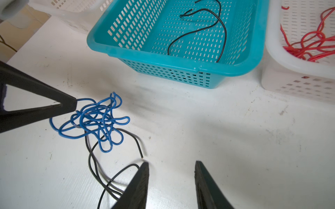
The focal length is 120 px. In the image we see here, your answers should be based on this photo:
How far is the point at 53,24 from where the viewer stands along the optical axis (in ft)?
1.52

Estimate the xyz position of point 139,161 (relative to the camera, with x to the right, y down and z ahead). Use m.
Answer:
(-0.054, 0.100, 0.210)

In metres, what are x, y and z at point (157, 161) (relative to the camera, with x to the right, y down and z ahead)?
(-0.022, 0.097, 0.204)

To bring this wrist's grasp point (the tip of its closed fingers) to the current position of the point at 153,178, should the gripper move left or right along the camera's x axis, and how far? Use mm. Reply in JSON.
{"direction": "left", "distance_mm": 29}

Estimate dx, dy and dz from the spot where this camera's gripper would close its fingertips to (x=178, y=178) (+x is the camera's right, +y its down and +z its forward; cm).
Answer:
(1.3, 6.4, 9.5)

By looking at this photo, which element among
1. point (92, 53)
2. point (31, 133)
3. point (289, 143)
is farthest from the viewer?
point (92, 53)

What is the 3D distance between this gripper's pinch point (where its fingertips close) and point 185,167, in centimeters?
11.3

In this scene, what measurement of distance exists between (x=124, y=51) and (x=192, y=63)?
0.10m

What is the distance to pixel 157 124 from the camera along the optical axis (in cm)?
22.9

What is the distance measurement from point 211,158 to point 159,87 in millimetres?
165

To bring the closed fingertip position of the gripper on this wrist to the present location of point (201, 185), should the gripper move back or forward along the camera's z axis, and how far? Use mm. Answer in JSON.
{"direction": "back", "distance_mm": 17}

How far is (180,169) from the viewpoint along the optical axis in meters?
0.19

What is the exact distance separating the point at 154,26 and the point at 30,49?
1.525 feet

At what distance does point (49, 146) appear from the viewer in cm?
25.5

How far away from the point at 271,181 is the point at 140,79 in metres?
0.29

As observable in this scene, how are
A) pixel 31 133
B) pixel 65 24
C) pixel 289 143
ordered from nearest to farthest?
pixel 289 143 → pixel 31 133 → pixel 65 24

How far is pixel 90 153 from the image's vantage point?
226mm

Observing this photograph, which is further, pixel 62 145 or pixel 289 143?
pixel 62 145

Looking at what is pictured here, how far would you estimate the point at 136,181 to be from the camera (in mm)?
74

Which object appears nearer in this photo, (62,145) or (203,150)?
(203,150)

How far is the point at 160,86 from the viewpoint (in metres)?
0.26

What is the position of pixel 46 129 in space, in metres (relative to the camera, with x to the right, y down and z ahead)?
(-0.289, 0.060, 0.273)

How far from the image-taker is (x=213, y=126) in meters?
0.21

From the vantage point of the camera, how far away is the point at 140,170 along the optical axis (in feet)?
0.27

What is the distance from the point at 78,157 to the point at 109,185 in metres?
0.09

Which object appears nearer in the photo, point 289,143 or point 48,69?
point 289,143

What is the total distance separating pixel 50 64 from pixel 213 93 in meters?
0.49
